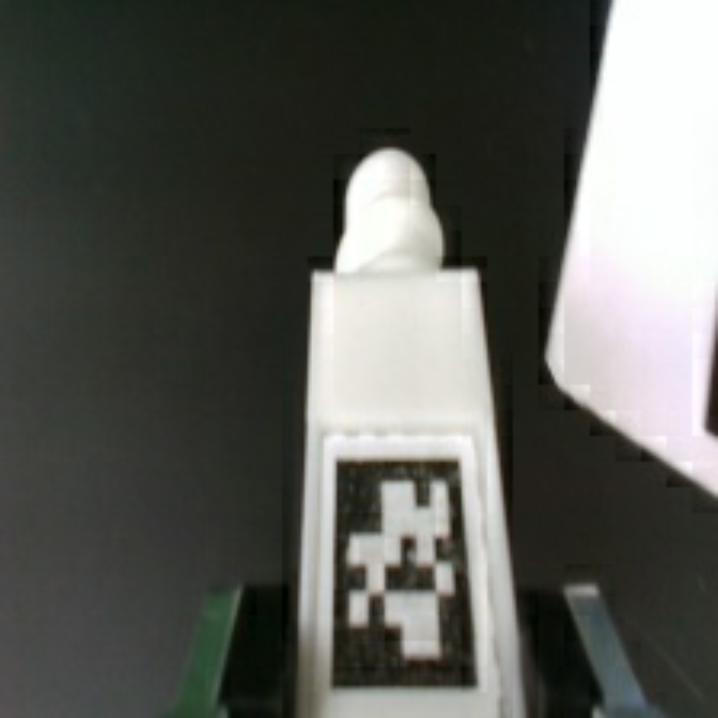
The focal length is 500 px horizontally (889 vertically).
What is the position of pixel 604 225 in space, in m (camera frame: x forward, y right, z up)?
(0.189, 0.089, 0.027)

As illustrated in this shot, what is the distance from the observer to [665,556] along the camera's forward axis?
163 millimetres

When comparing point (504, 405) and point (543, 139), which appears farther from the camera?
point (543, 139)

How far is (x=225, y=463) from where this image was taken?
17.1 cm

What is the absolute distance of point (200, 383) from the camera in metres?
0.178

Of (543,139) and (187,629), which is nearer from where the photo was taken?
(187,629)

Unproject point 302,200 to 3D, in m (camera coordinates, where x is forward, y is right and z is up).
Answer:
(0.193, -0.023, 0.033)

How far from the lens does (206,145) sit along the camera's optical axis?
0.654 ft

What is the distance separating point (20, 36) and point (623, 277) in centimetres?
24.7

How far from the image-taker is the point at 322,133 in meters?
0.200

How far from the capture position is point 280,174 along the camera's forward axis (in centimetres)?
19.6

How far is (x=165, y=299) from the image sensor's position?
0.606ft

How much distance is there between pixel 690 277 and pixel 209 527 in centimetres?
17.7

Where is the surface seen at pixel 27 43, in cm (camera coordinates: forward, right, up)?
(21.1, -14.1, 7.3)

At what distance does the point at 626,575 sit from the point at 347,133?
0.132 meters

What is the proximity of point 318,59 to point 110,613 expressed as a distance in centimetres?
13.8

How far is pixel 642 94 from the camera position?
0.202 m

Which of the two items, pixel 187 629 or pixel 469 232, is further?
pixel 469 232

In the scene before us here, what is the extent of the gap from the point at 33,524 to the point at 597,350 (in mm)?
194

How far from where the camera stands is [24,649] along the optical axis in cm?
15.9
